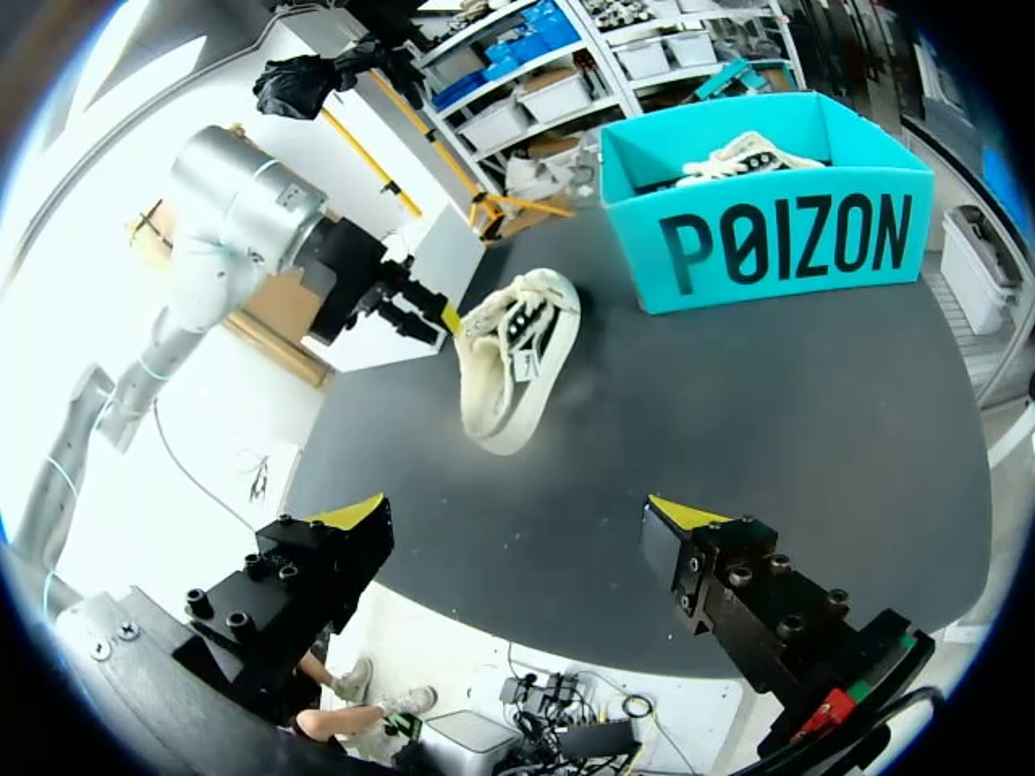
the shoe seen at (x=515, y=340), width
119 mm
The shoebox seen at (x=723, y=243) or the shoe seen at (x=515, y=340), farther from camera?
the shoe
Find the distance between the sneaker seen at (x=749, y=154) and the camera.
297 mm
